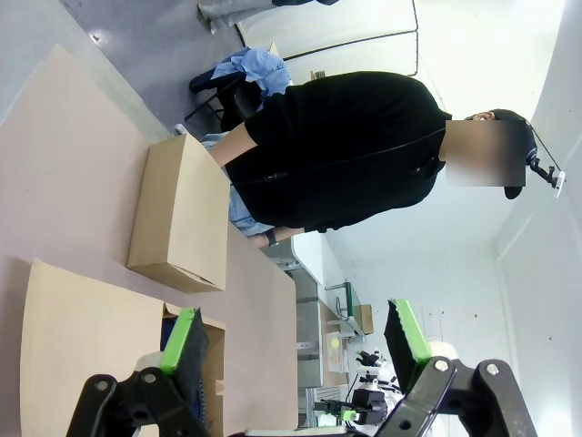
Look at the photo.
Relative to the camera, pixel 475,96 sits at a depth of 2.77 m.
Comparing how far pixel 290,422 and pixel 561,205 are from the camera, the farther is pixel 561,205.
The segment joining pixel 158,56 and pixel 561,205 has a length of 3.55 m.
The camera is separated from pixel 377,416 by 0.62 m.
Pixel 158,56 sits 1.83 m from the camera.
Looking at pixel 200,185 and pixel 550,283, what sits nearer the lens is pixel 200,185.
